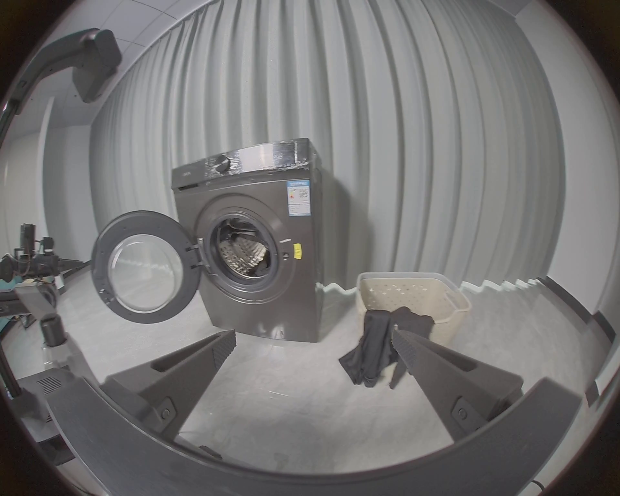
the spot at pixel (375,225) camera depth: 101 centimetres
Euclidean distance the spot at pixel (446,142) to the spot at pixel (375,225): 67 centimetres
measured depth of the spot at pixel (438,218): 88 centimetres
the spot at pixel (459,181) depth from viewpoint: 77 centimetres
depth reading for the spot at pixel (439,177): 80 centimetres
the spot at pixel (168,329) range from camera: 77 centimetres
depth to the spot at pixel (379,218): 98 centimetres
